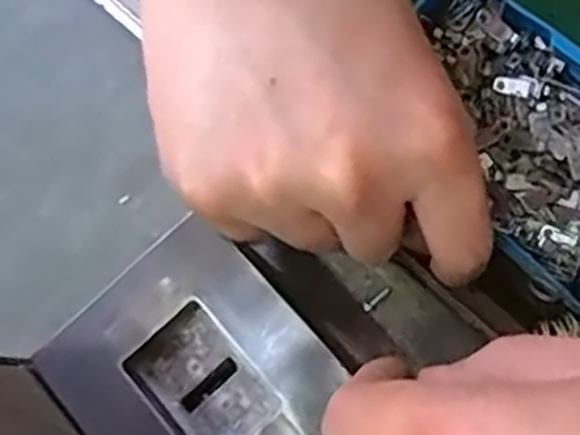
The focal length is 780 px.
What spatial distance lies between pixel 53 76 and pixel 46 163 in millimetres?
32

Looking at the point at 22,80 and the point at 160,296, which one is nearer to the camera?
the point at 160,296

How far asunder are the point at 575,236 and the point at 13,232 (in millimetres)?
186

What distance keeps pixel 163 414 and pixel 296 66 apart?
0.10 metres

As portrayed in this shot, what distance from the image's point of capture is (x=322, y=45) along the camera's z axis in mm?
193

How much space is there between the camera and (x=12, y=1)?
0.30 metres

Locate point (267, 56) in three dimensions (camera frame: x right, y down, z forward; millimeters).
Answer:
(-4, -39, 194)

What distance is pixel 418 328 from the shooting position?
23.6 centimetres

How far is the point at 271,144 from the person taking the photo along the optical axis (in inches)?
7.60

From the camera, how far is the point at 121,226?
267 millimetres

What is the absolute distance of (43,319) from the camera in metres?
0.27

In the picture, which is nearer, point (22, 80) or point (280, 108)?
point (280, 108)

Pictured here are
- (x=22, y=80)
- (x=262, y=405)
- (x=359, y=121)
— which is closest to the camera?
(x=359, y=121)

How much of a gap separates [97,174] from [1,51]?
61 mm

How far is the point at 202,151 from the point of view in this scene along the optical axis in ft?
0.65

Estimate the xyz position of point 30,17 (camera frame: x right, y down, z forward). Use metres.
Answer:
(-0.091, -0.072, 0.294)

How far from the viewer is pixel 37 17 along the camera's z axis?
29.3 cm

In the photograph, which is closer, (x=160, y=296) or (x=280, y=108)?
(x=280, y=108)

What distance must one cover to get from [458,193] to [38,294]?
0.14 meters

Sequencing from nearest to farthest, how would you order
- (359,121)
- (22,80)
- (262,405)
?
(359,121), (262,405), (22,80)

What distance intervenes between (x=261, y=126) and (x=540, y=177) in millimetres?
114

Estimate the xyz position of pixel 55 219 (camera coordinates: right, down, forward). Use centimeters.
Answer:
(-7.6, 0.1, 27.1)

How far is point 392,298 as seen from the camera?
24.1 cm
